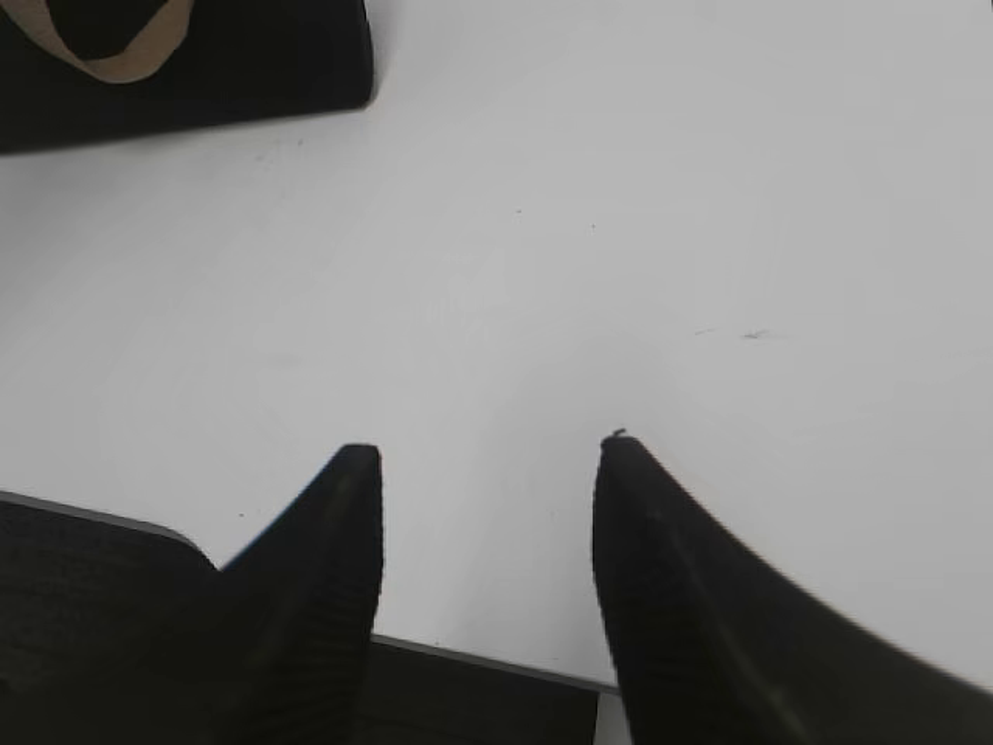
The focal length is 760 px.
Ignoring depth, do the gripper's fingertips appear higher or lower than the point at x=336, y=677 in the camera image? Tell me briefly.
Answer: In the camera image, the gripper's fingertips appear higher than the point at x=336, y=677.
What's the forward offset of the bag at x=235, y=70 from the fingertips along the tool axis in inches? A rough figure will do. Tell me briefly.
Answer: The bag at x=235, y=70: 15 inches.
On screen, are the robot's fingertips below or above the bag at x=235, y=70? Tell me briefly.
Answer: The robot's fingertips appear below the bag at x=235, y=70 in the camera image.
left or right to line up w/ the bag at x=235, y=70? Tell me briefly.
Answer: Left for the bag at x=235, y=70.
